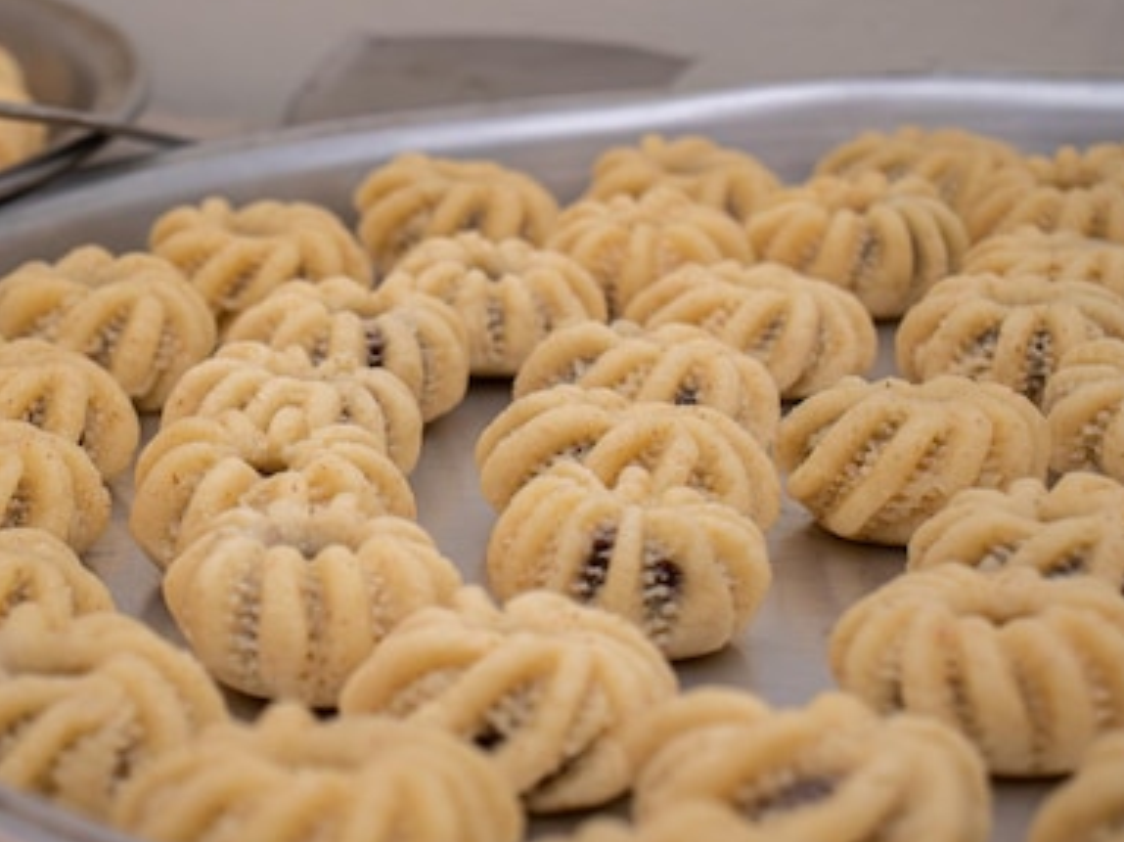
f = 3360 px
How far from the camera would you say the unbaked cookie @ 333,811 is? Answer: 0.405 meters
